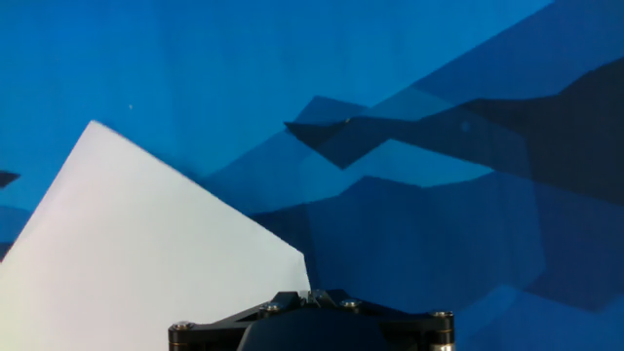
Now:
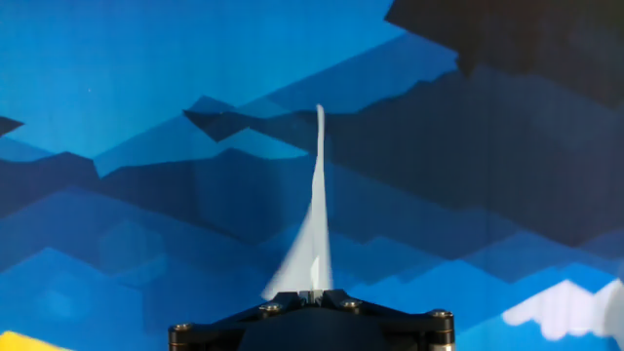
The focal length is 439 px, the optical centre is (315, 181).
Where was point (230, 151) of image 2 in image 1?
[364, 181]
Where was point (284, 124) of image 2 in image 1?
[446, 127]
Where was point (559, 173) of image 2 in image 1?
out of view
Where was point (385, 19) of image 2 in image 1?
out of view
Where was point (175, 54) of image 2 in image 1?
[269, 37]
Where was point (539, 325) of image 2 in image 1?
out of view
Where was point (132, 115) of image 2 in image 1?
[207, 141]
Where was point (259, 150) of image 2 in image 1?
[411, 174]
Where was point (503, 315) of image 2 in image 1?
out of view
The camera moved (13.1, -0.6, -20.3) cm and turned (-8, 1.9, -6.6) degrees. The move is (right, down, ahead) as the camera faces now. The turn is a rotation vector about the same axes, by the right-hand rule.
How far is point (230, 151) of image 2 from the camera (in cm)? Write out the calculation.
Same point in image 1: (364, 181)
Lens distortion: small
With the camera's turn undone = (364, 181) rotated by (8, -1.9, 6.6) degrees = (353, 124)
Parallax in x = 353 - 230 = 123 px
Pixels from centre = 353 - 315 = 38 px
Depth = (focal length · move right - pixels from centre · move ahead) / parallax = (439 · 13.1 - 38 · (-20.3)) / 123 = (5750.9 - (-771.4)) / 123 = 6522.3 / 123 = 53.0 cm
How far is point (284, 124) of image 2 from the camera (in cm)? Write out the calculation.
Same point in image 1: (446, 127)
Lens distortion: small
With the camera's turn undone = (446, 127) rotated by (8, -1.9, 6.6) degrees = (442, 79)
Parallax in x = 442 - 284 = 158 px
Pixels from centre = 442 - 315 = 127 px
Depth = (focal length · move right - pixels from centre · move ahead) / parallax = (439 · 13.1 - 127 · (-20.3)) / 158 = (5750.9 - (-2578.1)) / 158 = 8329 / 158 = 52.7 cm
